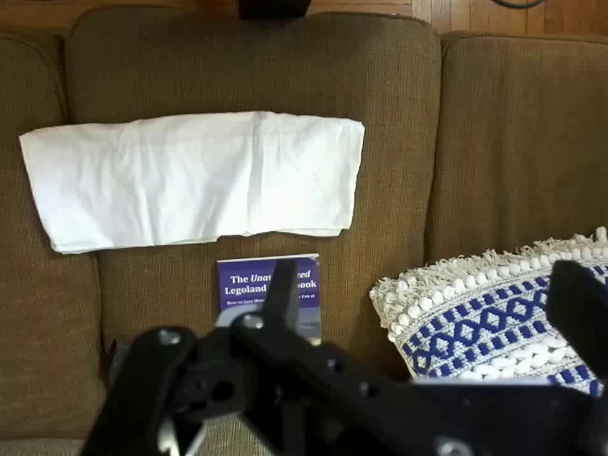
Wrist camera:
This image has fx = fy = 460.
width across the cloth at pixel column 177, row 179 = 18.5 cm
the cloth at pixel column 177, row 179 overall length = 45.8 cm
distance camera to the cloth at pixel column 177, row 179 = 66.5 cm
